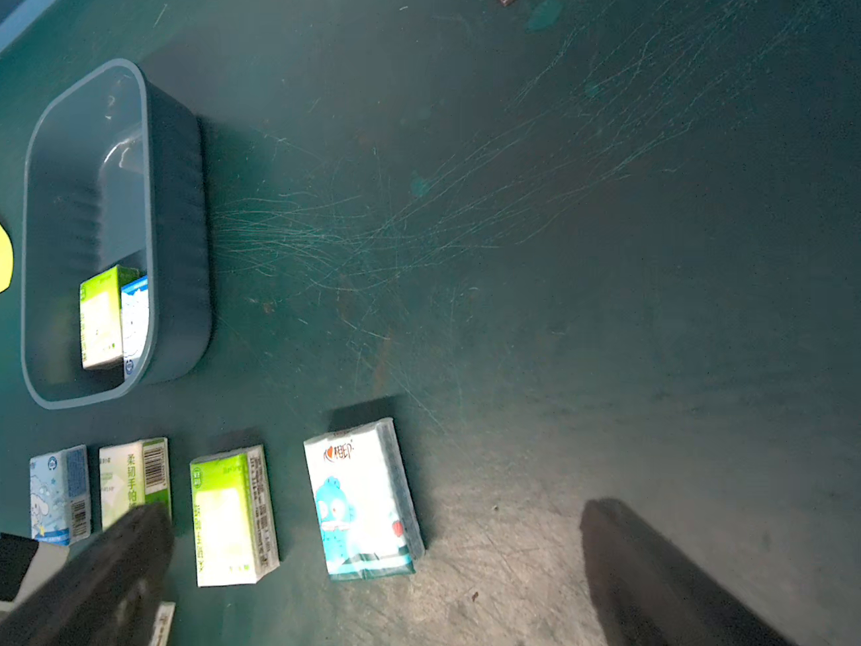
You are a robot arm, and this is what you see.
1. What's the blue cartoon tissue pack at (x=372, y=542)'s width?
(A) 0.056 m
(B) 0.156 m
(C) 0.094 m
(A) 0.056 m
